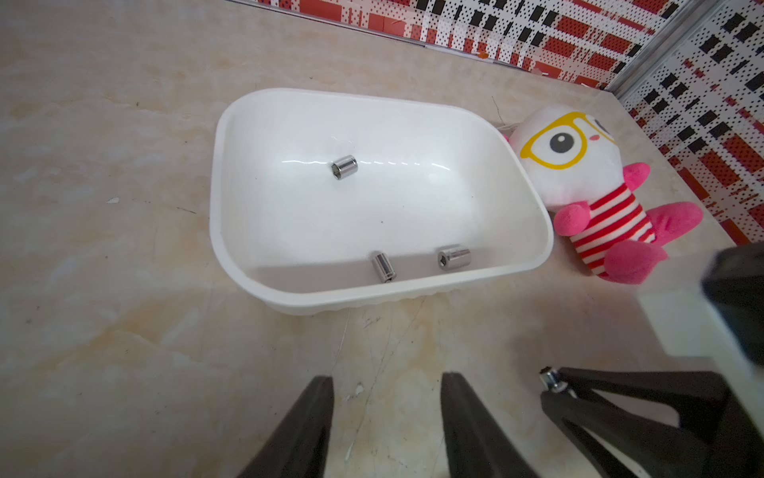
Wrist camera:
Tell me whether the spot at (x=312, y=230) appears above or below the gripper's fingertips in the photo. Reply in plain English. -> In the photo, the spot at (x=312, y=230) is above the gripper's fingertips.
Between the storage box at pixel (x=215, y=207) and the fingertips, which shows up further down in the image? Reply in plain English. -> The fingertips are further down in the image.
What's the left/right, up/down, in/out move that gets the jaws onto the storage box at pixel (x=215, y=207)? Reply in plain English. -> 9.4 cm to the left, 3.4 cm up and 7.7 cm forward.
